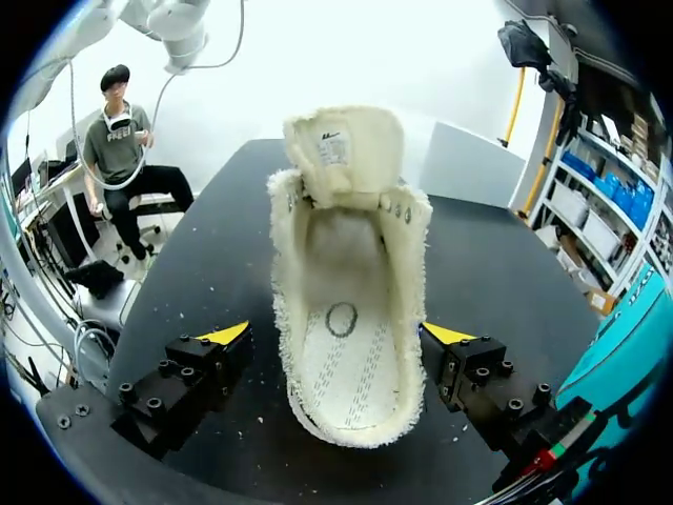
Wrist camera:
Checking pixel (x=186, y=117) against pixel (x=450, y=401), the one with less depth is pixel (x=450, y=401).
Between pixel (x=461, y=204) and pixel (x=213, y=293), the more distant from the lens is pixel (x=461, y=204).
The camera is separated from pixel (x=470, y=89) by 45 inches.
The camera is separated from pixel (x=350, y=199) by 7 inches.
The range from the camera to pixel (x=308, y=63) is 41 inches.
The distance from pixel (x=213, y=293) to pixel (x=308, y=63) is 59 inches.
